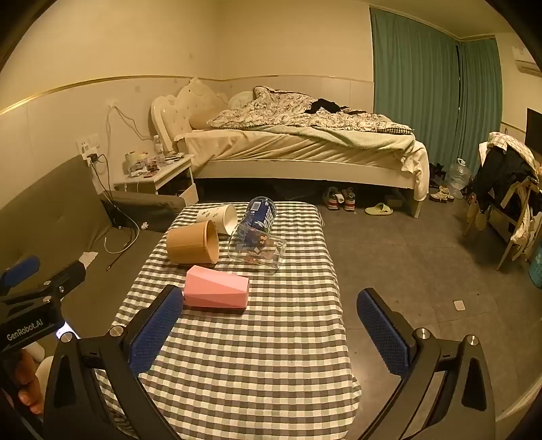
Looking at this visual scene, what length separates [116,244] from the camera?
2.558 feet

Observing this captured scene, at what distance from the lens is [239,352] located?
0.255 m

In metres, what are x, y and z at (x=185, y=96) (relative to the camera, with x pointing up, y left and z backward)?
(1.237, 0.805, -1.572)

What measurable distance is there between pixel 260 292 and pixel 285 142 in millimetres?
1206

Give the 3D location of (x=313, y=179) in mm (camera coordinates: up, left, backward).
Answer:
(334, -300, -1422)

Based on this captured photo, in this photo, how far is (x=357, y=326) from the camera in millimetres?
760

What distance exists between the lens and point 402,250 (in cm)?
113.0

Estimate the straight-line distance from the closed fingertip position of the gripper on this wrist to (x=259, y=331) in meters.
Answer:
0.197

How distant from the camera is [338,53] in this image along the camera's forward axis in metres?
1.896

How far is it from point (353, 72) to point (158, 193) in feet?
8.795

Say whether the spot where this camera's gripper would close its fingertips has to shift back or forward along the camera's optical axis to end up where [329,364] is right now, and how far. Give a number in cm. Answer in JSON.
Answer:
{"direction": "forward", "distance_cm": 10.3}

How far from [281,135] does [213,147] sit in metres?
0.511

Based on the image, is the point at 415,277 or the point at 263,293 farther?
the point at 415,277

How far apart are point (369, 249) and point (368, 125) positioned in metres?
0.855

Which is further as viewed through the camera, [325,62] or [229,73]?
[229,73]

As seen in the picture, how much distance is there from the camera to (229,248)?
444 millimetres

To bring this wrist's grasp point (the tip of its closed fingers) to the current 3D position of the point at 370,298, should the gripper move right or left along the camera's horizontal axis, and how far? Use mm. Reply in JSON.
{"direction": "right", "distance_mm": 49}

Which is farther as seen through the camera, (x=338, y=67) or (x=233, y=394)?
(x=338, y=67)

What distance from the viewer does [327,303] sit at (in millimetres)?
320

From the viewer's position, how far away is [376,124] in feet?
4.011

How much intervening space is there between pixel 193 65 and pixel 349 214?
2.201 m

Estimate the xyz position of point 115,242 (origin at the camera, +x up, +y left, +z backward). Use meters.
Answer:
(-0.073, 0.739, -0.792)

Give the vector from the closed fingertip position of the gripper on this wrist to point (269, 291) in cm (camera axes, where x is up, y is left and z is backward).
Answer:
(-7.4, 0.4, -22.0)

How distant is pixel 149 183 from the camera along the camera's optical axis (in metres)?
1.015

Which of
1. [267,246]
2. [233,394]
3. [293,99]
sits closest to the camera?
[233,394]

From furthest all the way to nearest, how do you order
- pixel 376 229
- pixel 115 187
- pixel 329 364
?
1. pixel 376 229
2. pixel 115 187
3. pixel 329 364

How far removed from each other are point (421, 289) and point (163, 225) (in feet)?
4.394
